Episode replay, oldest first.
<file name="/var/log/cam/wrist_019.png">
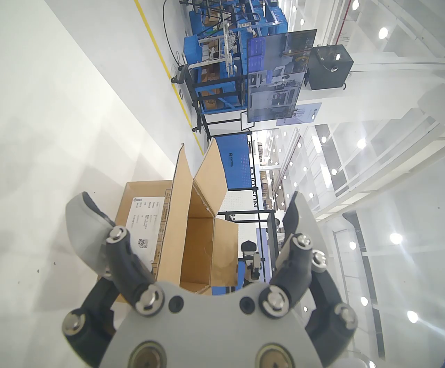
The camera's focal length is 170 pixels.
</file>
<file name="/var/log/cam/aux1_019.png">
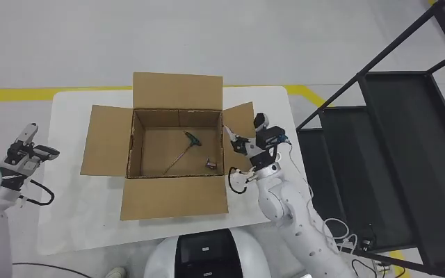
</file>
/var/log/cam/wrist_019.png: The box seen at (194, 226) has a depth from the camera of 0.61 m.
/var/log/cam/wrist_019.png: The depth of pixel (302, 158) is 5.63 m.
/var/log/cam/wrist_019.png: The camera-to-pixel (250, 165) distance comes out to 3.69 m.
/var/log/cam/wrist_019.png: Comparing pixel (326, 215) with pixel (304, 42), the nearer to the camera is pixel (304, 42).
